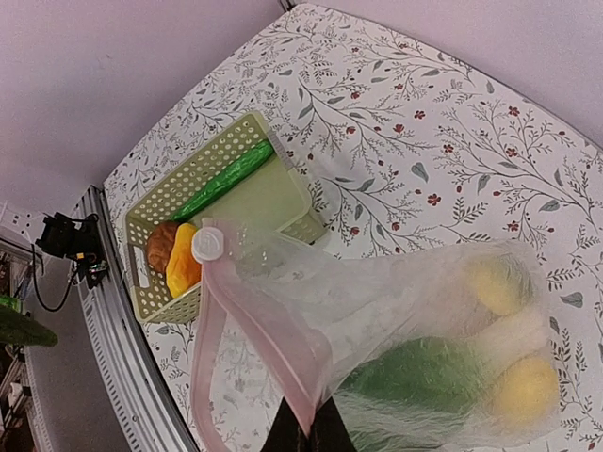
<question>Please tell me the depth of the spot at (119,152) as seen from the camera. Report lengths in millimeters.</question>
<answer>Approx. 748 millimetres</answer>
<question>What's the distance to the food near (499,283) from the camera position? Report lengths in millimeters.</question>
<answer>Approx. 280 millimetres</answer>
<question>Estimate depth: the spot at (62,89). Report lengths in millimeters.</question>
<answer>Approx. 551 millimetres</answer>
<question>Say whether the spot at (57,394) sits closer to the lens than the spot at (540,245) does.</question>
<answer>No</answer>
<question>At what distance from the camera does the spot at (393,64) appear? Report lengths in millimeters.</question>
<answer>Approx. 495 millimetres</answer>
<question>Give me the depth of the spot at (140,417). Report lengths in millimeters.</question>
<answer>Approx. 421 millimetres</answer>
